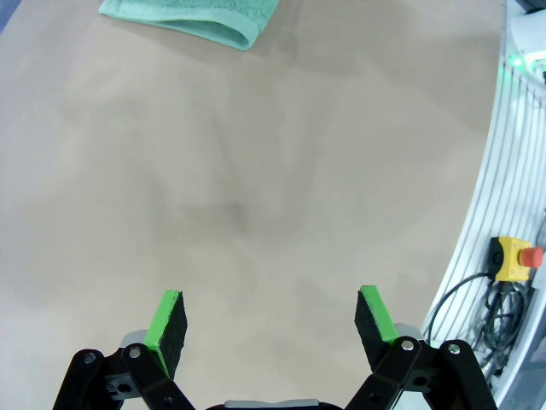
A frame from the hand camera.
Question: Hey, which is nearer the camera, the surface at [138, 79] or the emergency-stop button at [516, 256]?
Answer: surface at [138, 79]

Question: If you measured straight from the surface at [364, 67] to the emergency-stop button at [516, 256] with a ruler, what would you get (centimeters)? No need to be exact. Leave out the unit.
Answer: 43

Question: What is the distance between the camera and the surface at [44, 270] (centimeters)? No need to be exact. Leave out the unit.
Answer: 25

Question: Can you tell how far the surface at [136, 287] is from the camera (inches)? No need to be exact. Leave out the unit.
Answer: 10

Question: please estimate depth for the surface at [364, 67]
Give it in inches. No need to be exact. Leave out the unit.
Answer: 11

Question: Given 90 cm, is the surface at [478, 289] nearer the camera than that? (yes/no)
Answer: yes

